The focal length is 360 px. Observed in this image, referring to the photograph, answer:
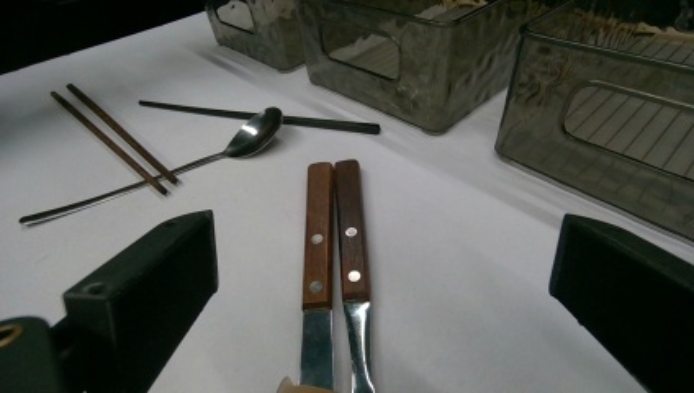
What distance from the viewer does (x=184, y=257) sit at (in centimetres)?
7.7

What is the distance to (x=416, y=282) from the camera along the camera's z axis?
0.169 metres

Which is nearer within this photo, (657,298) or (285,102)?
(657,298)

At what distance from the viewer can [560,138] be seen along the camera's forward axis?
0.615ft

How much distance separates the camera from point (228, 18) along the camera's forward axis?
1.228ft

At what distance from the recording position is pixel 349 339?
0.149m

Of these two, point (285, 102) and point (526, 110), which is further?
point (285, 102)

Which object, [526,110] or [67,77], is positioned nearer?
[526,110]

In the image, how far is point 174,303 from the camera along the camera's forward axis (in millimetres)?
74

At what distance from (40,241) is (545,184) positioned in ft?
1.009

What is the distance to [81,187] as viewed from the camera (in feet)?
0.838

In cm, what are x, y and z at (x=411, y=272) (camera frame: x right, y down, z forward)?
(3.2, 3.7, 17.3)

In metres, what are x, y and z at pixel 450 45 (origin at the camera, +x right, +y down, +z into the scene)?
(0.061, -0.088, 0.206)

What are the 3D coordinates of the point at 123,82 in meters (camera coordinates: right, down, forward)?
(-0.242, -0.123, 0.383)

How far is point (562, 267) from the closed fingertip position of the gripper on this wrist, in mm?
52

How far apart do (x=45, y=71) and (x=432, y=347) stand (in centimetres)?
54.0

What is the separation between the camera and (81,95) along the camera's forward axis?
359 mm

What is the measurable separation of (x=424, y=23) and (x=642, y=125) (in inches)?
6.13

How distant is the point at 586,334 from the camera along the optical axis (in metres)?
0.142

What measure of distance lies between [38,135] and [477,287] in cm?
38.5

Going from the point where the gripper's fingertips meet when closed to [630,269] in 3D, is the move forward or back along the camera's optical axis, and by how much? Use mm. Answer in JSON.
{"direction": "back", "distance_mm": 46}

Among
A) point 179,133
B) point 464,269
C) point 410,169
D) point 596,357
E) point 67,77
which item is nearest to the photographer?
point 596,357

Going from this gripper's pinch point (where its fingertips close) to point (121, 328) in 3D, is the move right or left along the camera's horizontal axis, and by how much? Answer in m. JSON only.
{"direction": "left", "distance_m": 0.046}

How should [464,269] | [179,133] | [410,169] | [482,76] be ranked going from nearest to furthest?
[464,269], [410,169], [482,76], [179,133]

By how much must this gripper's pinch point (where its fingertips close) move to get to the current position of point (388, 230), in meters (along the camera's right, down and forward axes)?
(0.014, 0.012, 0.082)

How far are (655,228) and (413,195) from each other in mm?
120

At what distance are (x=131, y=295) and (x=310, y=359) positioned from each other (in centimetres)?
9.9
